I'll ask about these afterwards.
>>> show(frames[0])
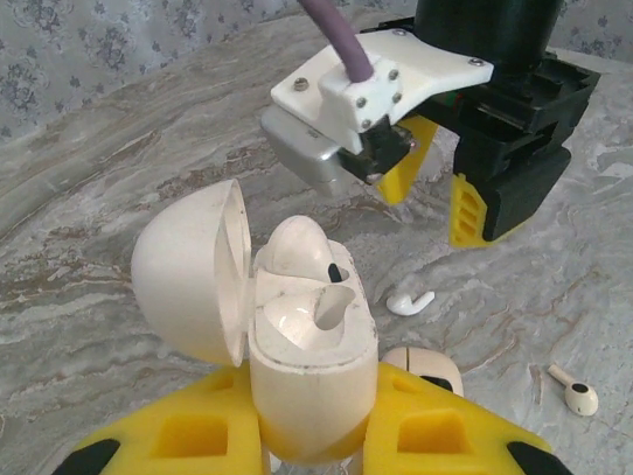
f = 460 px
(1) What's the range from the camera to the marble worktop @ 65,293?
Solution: It's about 12.3 inches away.
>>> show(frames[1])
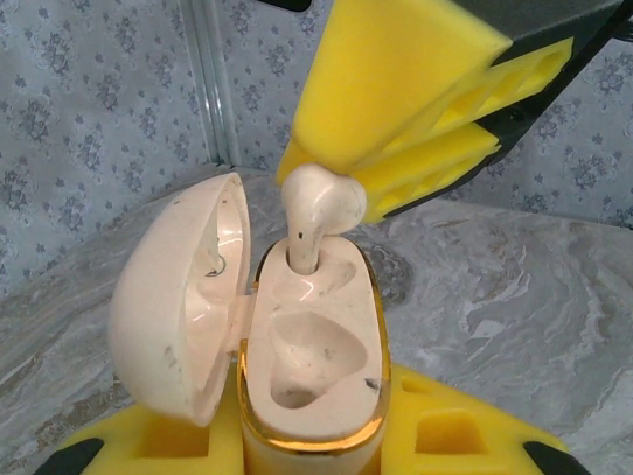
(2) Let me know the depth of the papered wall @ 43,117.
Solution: 21.3 inches, roughly.
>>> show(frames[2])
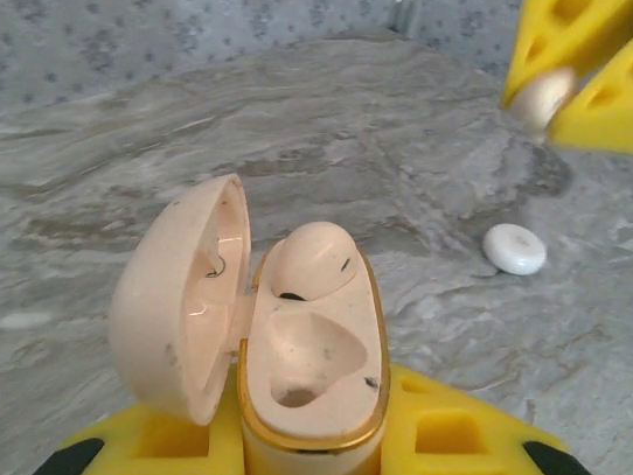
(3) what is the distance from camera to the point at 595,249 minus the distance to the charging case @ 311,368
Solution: Approximately 13.6 inches.
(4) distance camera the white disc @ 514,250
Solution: 14.6 inches from the camera.
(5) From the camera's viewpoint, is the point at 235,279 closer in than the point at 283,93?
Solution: yes
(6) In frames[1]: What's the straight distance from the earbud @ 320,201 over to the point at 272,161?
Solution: About 30.2 inches.
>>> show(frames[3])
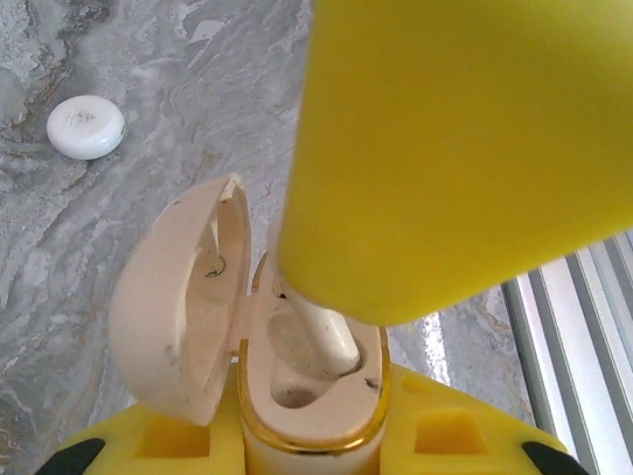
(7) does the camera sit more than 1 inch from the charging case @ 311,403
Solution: yes
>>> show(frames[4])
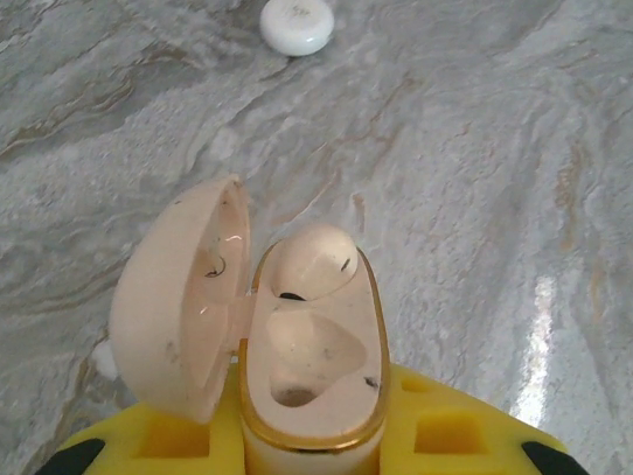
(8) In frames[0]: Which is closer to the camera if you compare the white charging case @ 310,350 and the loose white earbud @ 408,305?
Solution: The closer one is the white charging case.
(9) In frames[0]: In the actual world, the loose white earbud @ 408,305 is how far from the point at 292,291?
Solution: About 8.8 inches, straight-line.
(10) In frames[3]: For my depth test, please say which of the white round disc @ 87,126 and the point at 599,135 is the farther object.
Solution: The white round disc @ 87,126 is more distant.
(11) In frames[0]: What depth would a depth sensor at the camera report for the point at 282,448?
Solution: The point at 282,448 sits about 2.8 inches away.
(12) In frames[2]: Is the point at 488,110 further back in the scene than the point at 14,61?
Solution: yes
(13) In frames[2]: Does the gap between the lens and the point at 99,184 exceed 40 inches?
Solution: no
